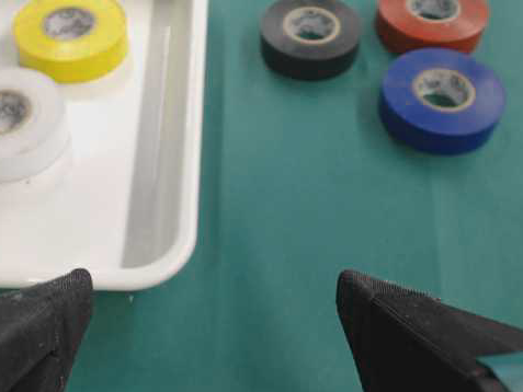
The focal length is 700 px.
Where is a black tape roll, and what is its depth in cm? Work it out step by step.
Position in the image: (311, 37)
Endpoints: (261, 39), (359, 39)
Size in the image = 359 − 261 = 98 px
True size ≈ 6.4 cm
Depth = focal length × true size / size in the image = 700 × 6.4 / 98 = 45.7 cm
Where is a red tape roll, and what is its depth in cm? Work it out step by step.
Position in the image: (408, 24)
Endpoints: (376, 26), (485, 26)
Size in the image = 485 − 376 = 109 px
True size ≈ 7.0 cm
Depth = focal length × true size / size in the image = 700 × 7.0 / 109 = 45.0 cm
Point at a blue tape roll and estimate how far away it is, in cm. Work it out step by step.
Position in the image: (443, 101)
Endpoints: (386, 74), (493, 127)
Size in the image = √((493 − 386)² + (127 − 74)²) = 119 px
True size ≈ 7.2 cm
Depth = focal length × true size / size in the image = 700 × 7.2 / 119 = 42.4 cm
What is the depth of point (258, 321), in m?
0.362
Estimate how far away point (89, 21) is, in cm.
45.8
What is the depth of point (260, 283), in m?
0.375
